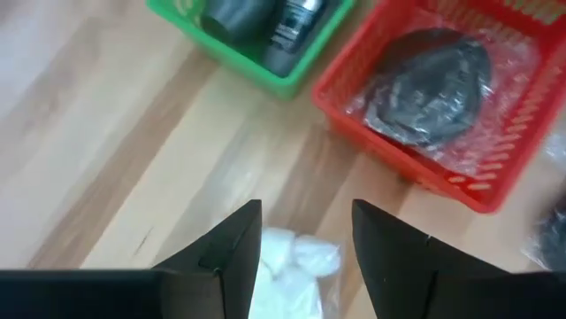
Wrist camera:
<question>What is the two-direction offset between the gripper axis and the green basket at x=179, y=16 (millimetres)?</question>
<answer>Shift 81 millimetres left and 82 millimetres up.</answer>
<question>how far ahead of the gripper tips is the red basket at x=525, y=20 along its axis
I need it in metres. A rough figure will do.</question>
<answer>Around 0.12 metres to go.</answer>
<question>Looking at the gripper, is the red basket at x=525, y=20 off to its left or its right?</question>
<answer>Right for the red basket at x=525, y=20.</answer>
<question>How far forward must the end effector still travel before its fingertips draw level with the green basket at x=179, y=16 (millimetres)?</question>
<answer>About 117 millimetres, forward only.</answer>
